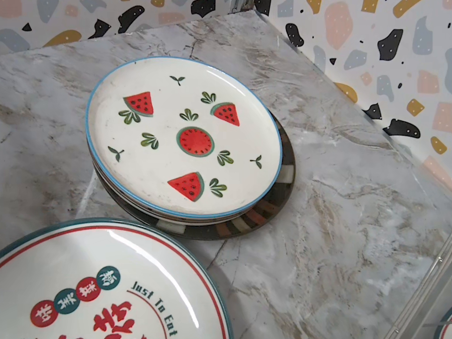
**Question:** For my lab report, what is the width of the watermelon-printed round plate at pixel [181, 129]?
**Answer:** Roughly 202 millimetres

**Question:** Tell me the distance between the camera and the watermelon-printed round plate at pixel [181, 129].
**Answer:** Roughly 340 millimetres

